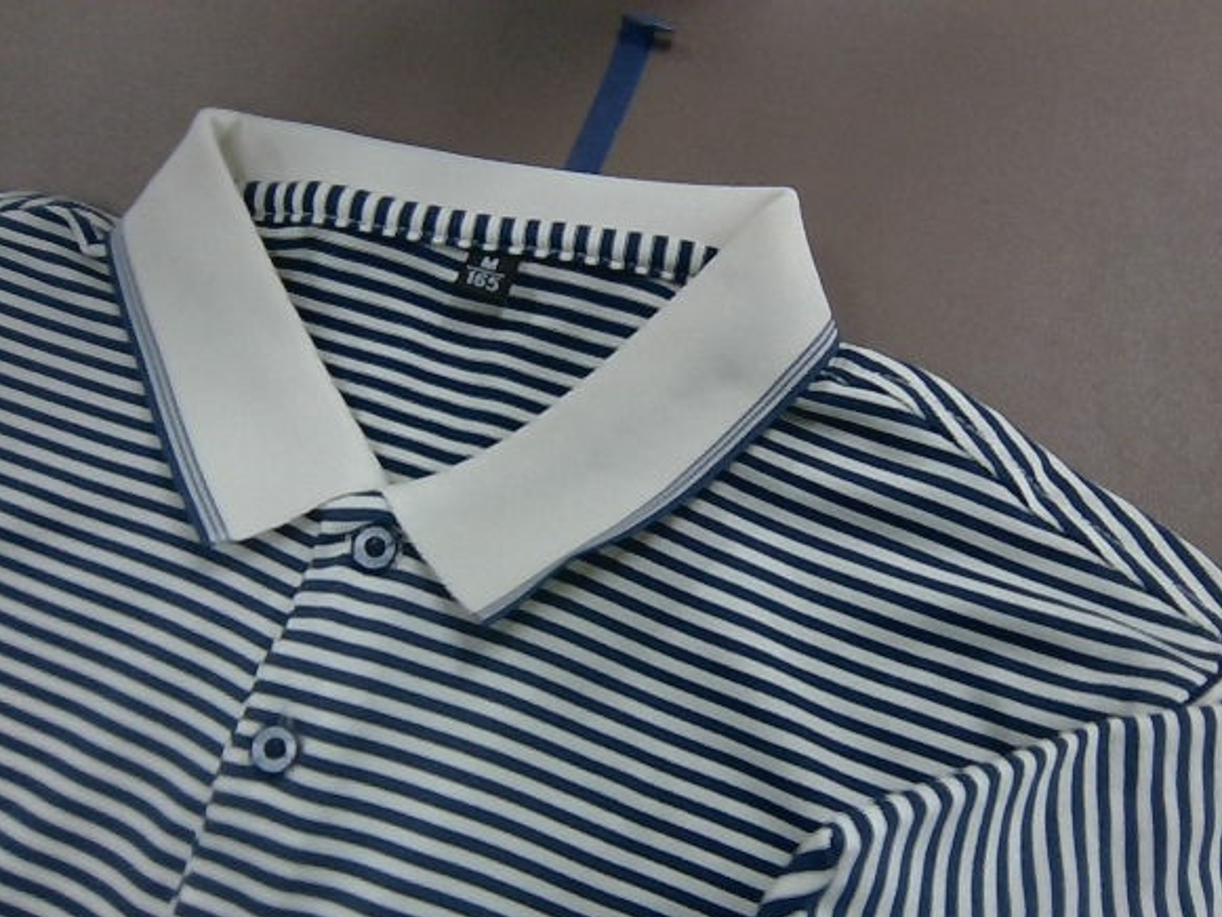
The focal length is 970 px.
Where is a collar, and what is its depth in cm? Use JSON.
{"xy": [266, 442], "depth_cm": 23.9}
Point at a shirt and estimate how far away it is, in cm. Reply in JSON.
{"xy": [514, 621], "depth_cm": 23.0}
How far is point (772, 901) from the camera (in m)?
0.193
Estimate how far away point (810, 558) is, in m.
0.231
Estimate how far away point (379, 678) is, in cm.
22.4
